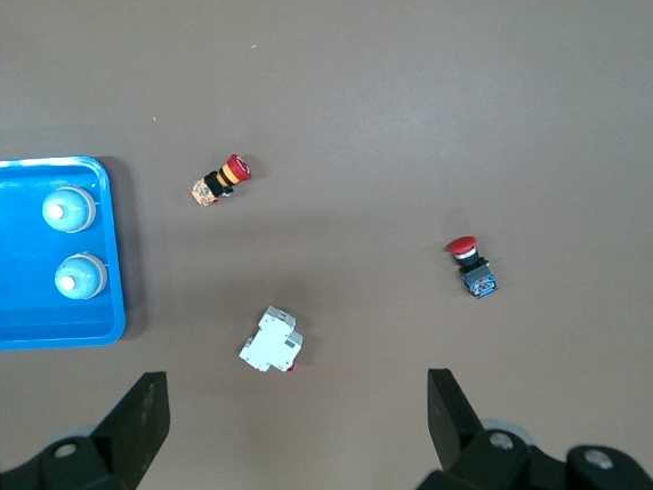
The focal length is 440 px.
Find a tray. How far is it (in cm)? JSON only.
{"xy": [10, 262], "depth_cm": 63.3}
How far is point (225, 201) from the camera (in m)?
0.609
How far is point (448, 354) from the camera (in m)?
0.623
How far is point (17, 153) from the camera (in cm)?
61.4
